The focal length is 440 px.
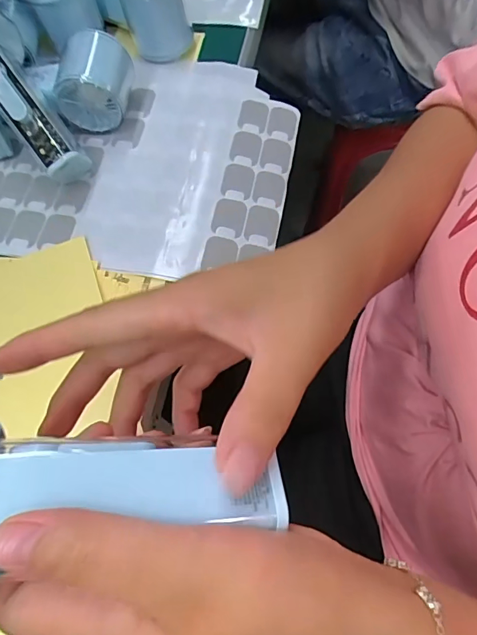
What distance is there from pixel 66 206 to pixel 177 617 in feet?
1.048

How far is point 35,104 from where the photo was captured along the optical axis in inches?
13.25

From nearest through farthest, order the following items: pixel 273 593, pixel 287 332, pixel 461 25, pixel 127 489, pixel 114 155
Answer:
pixel 273 593 → pixel 127 489 → pixel 287 332 → pixel 114 155 → pixel 461 25

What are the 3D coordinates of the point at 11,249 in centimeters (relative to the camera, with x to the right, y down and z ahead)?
(-17.7, -5.3, 34.6)

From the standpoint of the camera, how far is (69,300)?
0.321 metres

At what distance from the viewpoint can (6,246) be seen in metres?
0.348

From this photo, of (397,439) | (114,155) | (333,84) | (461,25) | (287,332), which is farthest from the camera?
(333,84)

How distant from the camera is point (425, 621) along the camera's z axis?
14.4 cm

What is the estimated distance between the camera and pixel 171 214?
34.9 centimetres

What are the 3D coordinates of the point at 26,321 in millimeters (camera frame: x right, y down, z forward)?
(-151, 3, 317)

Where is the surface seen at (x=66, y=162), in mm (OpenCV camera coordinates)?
(-130, -117, 335)

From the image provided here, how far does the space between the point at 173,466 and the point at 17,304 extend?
0.226 metres

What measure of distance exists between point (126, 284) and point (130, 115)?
17.3 centimetres

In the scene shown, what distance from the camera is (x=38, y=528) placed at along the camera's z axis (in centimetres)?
12.2

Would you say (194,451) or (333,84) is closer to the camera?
(194,451)

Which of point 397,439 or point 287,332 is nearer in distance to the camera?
point 287,332

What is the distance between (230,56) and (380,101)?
12.01 inches

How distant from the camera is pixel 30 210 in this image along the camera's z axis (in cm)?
36.1

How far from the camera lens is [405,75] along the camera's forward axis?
0.644 metres

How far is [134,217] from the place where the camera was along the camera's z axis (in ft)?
1.156

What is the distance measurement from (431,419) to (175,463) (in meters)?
0.223

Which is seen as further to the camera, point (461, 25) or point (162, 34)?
point (461, 25)

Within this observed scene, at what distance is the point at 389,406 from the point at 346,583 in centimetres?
22.3
